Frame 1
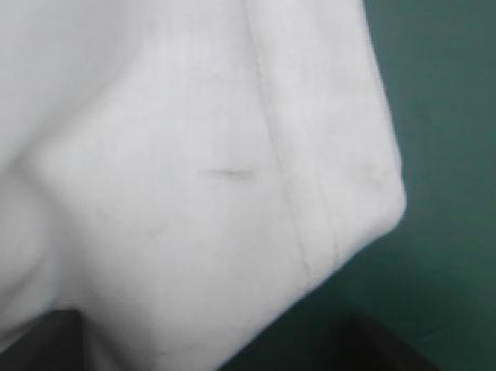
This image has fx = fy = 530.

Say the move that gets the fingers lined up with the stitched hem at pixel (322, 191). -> 23mm to the right; 38mm up
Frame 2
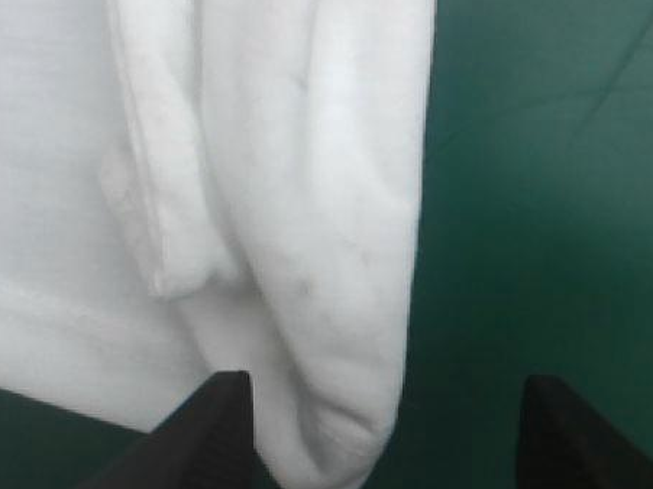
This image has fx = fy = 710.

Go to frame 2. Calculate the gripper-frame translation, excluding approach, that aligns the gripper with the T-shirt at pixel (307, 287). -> 13mm to the left; 25mm up
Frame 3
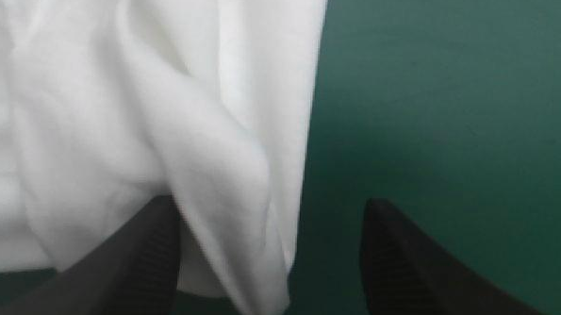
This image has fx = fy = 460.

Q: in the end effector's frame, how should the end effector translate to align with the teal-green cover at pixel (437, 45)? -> 50mm to the right; 41mm up
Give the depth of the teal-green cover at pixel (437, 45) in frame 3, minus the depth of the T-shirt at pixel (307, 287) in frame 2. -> 24mm
